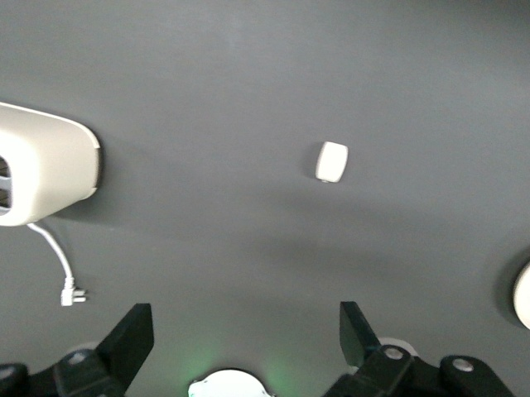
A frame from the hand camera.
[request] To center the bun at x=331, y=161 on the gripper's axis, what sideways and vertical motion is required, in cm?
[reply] right 11.3 cm; up 9.6 cm
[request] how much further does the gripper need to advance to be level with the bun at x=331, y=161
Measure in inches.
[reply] 14.2 in
